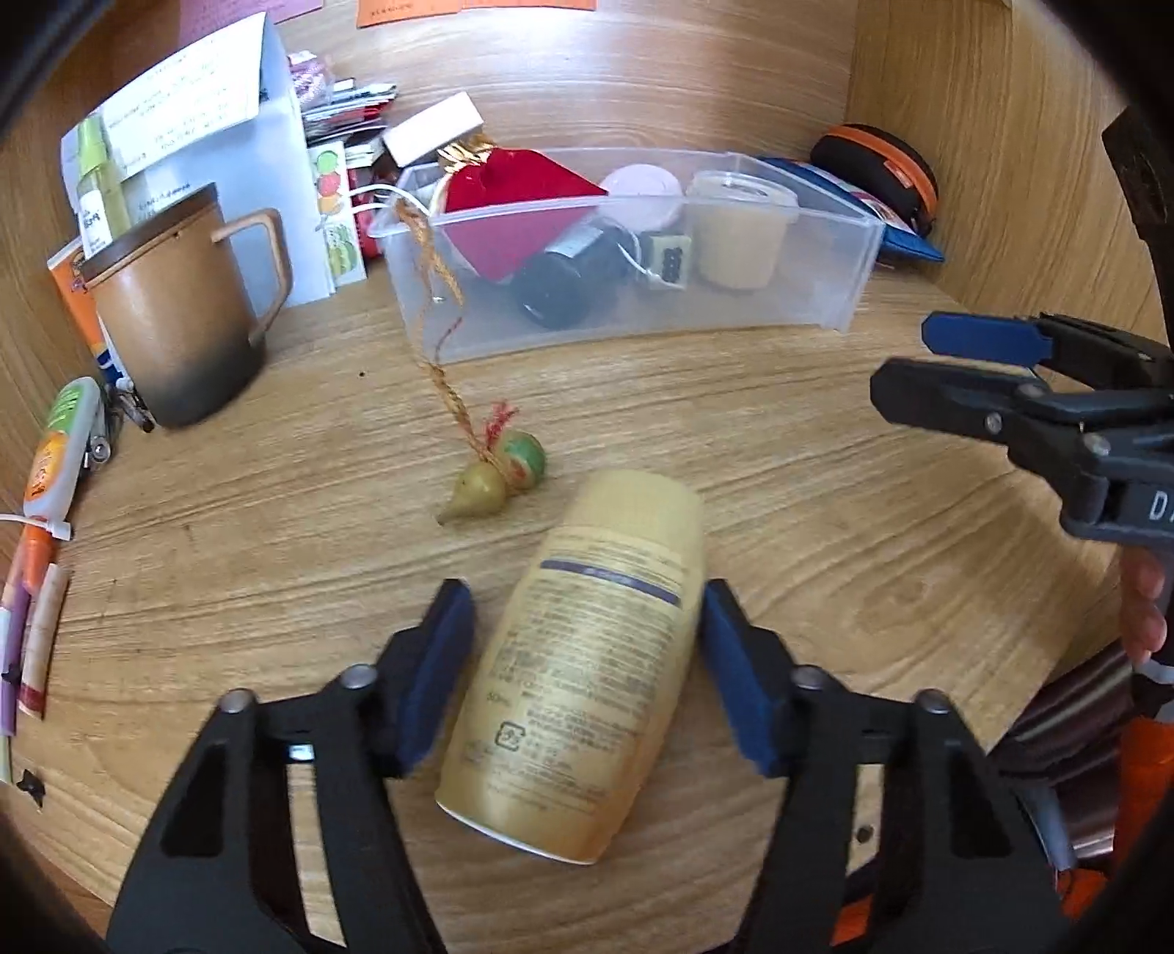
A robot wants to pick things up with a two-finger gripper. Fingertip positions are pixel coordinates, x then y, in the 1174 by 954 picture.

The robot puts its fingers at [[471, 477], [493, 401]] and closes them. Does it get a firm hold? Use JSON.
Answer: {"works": false, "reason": "finger_hits_object"}

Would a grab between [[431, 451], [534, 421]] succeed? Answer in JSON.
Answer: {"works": true}

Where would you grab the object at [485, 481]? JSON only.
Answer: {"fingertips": [[404, 467], [564, 419]]}

